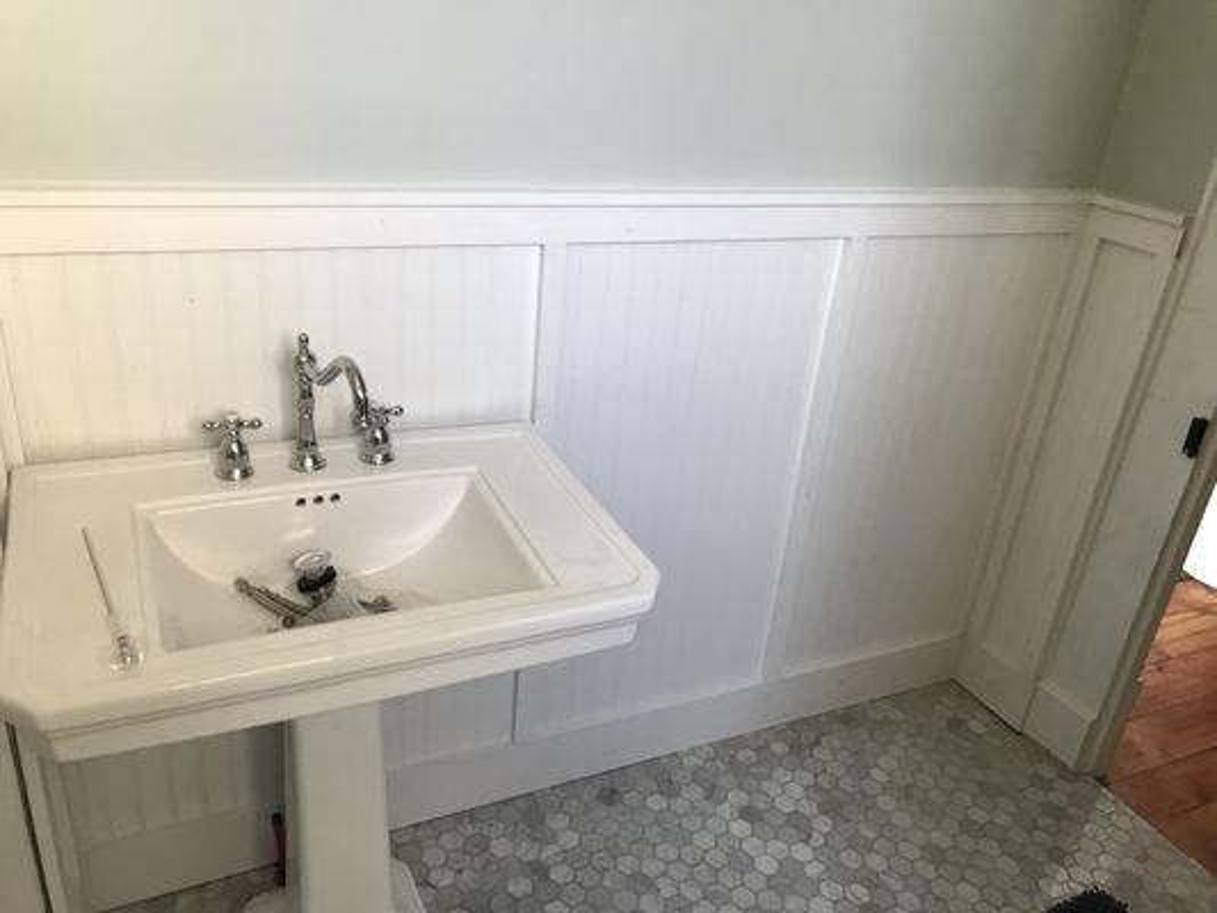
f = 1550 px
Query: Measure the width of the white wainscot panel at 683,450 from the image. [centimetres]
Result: 40.0 cm
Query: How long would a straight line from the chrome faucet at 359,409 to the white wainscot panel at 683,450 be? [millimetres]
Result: 609 mm
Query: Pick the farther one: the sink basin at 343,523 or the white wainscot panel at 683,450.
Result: the white wainscot panel
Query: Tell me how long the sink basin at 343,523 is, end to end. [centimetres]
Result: 49.4 cm
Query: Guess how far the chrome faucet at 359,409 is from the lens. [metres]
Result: 2.040 m
